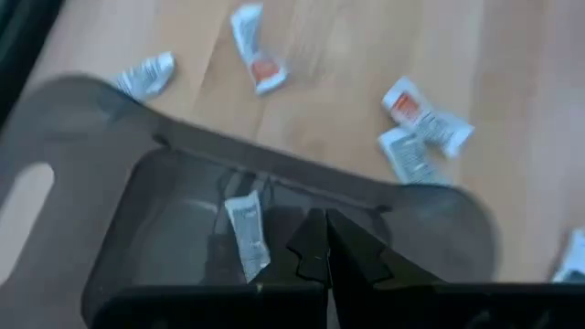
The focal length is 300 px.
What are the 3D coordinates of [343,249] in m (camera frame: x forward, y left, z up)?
(0.077, -0.013, -0.021)

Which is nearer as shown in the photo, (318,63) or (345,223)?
(345,223)

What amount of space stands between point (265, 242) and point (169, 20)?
0.170 meters

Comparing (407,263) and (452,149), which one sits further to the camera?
(452,149)

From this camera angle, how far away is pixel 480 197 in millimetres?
197

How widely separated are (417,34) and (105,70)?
224 millimetres

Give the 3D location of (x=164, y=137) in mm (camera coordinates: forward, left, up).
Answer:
(194, 86, 20)

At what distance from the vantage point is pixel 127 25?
0.208 meters

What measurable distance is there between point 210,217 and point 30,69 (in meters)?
0.160

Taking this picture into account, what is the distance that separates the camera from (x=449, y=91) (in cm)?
21.0

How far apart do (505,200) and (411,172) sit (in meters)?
0.066

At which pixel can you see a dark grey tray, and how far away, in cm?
(273, 166), 19.4 cm

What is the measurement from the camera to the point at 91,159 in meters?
0.189

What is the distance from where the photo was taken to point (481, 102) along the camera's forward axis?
210 mm

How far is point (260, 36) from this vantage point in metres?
0.212

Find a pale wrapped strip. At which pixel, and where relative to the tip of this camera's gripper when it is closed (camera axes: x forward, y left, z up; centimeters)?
[247, 234], offset (6.8, 3.9, -2.1)

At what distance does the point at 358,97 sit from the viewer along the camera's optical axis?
0.206 m

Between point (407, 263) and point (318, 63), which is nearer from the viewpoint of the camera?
point (407, 263)

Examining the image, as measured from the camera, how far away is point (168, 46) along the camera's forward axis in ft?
0.679
